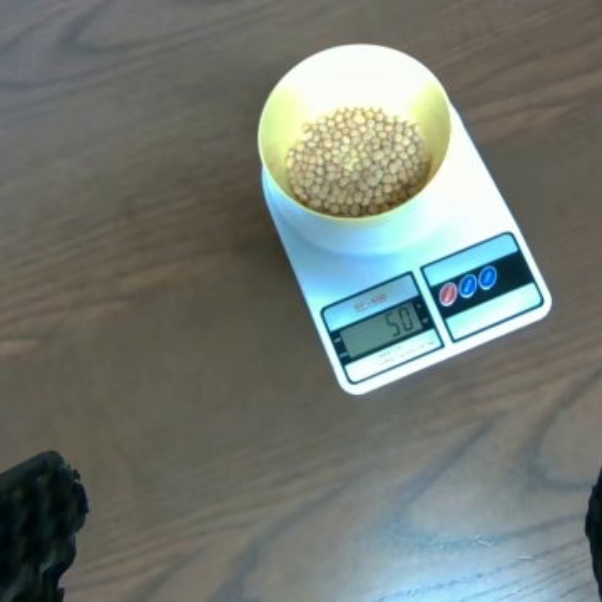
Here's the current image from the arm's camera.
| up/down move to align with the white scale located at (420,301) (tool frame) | Down by 3.4 inches. |
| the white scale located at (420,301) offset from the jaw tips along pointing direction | 10.0 inches. |
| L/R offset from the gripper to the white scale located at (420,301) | Right by 2.1 inches. |
